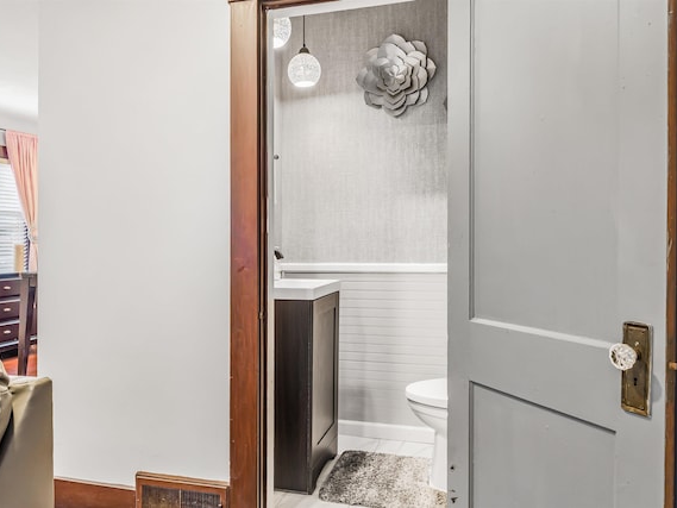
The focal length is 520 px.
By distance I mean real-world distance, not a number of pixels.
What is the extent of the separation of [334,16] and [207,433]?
234cm

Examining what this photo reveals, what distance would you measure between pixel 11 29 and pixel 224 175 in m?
2.68

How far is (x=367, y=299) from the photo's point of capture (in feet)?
9.70

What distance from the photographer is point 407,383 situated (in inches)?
114

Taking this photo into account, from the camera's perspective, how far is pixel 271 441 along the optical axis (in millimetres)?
1895

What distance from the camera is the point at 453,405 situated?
141cm

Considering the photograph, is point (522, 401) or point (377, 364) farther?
point (377, 364)

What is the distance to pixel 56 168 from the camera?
2015 mm

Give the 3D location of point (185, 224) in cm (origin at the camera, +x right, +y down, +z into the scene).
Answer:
(-56, -11, 189)

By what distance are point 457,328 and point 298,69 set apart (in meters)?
1.80

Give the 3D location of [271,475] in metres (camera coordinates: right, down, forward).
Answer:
(-0.24, 0.81, 1.90)

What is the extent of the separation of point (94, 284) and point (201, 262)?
0.46 m

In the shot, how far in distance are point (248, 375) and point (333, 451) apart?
1.11 meters

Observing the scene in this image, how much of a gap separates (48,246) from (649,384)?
2.04 meters

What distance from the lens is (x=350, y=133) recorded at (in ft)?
9.70

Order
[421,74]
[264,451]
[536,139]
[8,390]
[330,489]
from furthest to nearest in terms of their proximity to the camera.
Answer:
[421,74] > [330,489] > [264,451] > [536,139] > [8,390]

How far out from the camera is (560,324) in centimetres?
113

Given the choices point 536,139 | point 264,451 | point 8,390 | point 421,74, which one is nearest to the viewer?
point 8,390

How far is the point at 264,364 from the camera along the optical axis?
1.83 metres

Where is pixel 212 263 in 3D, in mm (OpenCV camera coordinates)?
(-455, 34, 1873)

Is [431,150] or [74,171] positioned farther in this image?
[431,150]

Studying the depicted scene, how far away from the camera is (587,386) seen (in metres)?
1.06
